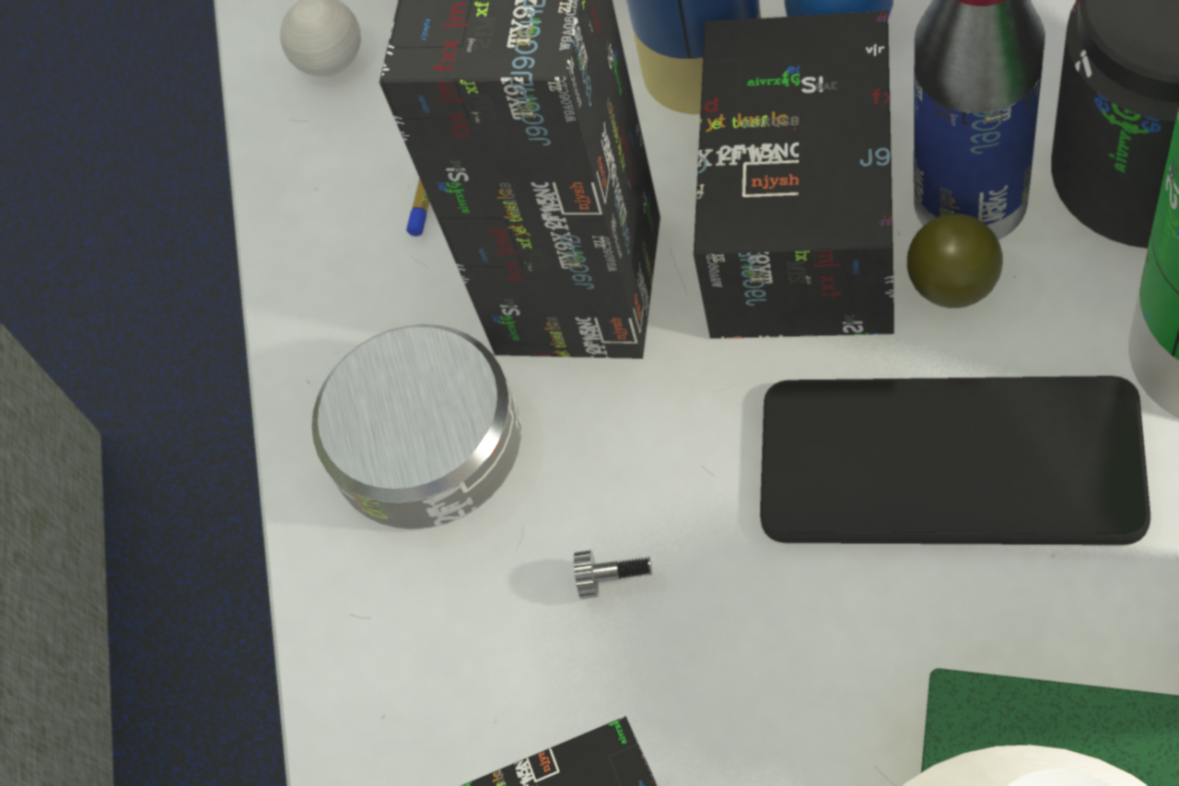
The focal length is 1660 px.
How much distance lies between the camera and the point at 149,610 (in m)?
1.462

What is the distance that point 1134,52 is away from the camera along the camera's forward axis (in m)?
0.624

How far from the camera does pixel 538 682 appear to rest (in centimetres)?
65.9

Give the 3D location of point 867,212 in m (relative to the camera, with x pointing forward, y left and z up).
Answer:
(0.662, -0.111, 0.072)

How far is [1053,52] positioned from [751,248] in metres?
0.210

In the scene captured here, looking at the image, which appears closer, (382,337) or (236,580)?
(382,337)

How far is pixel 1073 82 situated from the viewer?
0.658m

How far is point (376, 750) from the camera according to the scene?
65.6 centimetres

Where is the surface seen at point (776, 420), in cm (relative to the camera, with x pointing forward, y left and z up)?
(69.0, -7.8, -1.1)

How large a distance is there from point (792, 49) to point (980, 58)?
10.6 centimetres

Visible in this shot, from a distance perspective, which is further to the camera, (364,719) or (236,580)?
(236,580)

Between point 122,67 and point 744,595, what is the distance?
133.9 centimetres

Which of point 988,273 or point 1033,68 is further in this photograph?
point 988,273

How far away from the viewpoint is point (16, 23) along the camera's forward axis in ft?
6.089

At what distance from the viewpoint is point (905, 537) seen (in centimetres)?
65.6

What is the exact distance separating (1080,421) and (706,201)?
0.576 feet

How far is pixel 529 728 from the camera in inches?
25.60
